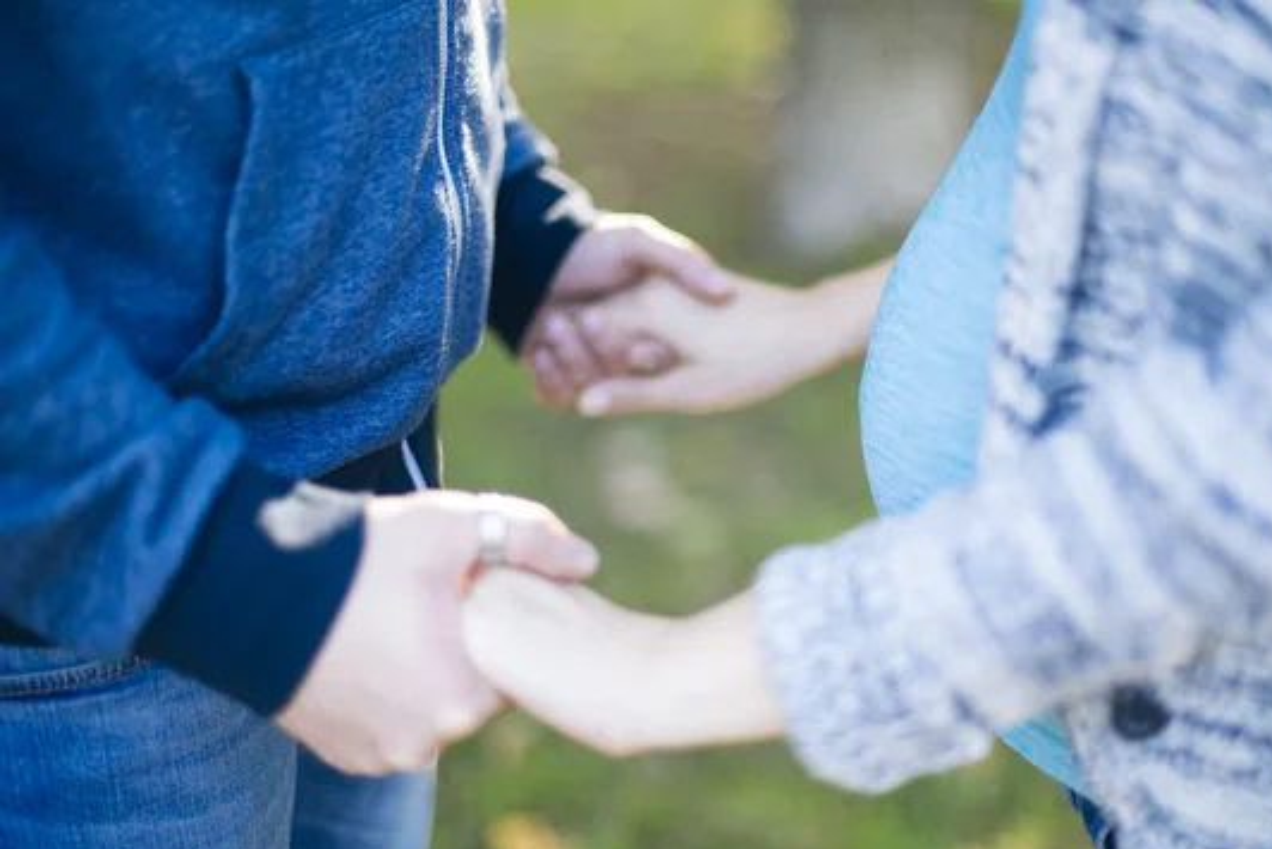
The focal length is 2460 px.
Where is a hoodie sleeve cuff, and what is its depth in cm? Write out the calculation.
Pixel: (259, 589)
Edges: (204, 682), (319, 489)
Size in pixels = sqrt((319 - 204)^2 + (682 - 489)^2) = 225 px
True size: about 8.5 cm
Distance from the camera = focal length * true size / size in pixels = 2460 * 8.5 / 225 = 92.9 cm
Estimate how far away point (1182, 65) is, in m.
0.883
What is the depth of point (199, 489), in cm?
92.8
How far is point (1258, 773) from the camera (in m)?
0.933
